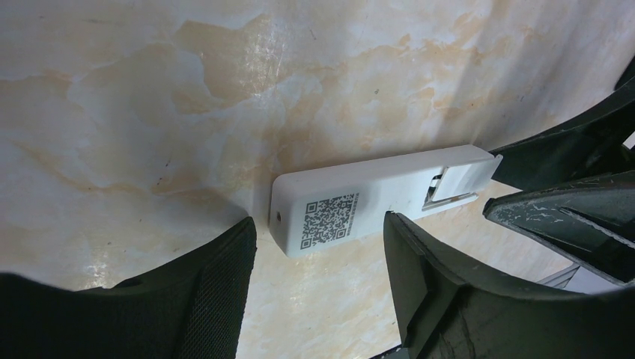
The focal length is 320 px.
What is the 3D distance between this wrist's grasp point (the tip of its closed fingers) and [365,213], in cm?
2.3

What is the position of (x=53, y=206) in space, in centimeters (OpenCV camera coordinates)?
(-8.8, 0.9, 10.4)

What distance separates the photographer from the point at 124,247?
4.87 inches

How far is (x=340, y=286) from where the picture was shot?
0.222m

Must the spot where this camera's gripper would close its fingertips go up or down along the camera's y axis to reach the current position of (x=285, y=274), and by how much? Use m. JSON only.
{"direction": "down", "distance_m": 0.034}

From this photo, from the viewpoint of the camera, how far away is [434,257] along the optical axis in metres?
0.102

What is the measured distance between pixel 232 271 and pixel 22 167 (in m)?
0.069

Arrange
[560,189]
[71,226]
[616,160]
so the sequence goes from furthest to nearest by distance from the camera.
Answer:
[616,160]
[560,189]
[71,226]

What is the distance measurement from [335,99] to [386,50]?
0.107 feet

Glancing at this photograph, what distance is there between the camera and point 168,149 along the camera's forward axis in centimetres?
11.5

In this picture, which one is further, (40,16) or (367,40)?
(367,40)

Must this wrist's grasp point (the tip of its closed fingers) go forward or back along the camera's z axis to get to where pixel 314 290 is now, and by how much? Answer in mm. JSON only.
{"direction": "forward", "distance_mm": 57}

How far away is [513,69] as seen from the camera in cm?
20.9

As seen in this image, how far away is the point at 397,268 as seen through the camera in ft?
0.416

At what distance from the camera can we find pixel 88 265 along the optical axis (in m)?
0.120

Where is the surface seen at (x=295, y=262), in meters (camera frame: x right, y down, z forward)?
(-0.016, 0.047, 0.183)

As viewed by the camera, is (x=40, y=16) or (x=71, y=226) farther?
(x=71, y=226)

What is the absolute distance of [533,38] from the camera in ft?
0.673

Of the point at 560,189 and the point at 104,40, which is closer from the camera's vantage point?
the point at 104,40

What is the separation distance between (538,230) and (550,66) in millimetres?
128

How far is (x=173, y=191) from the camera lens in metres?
0.124

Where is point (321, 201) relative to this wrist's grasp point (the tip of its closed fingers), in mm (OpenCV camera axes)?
(-1, -10, -11)

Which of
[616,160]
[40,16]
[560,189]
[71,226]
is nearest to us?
[40,16]

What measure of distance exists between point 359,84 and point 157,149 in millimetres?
88

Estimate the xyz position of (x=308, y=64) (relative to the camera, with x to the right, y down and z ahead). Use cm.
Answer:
(-0.6, -4.6, 12.9)

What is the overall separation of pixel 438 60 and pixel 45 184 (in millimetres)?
174
